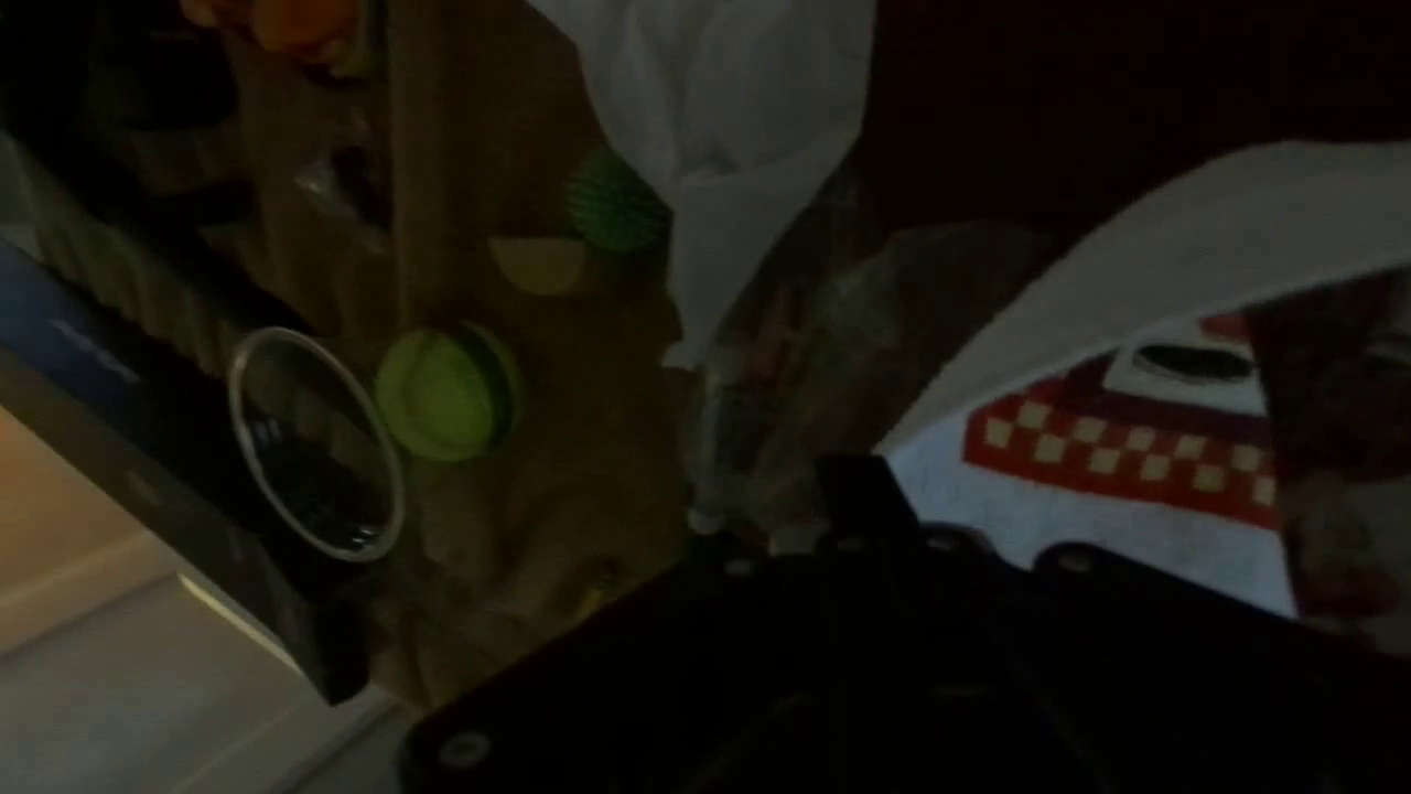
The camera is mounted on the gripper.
Input: In photo terms, if a rope tied to the yellow-green ball is pulled rightwards, does the yellow-green ball move toward the centre or away from the centre?
Output: toward the centre
Input: Which piece, right or left, would the yellow-green ball land in if the picture were sliced top to bottom at a point between the crumpled white tissue and the yellow-green ball?
Output: left
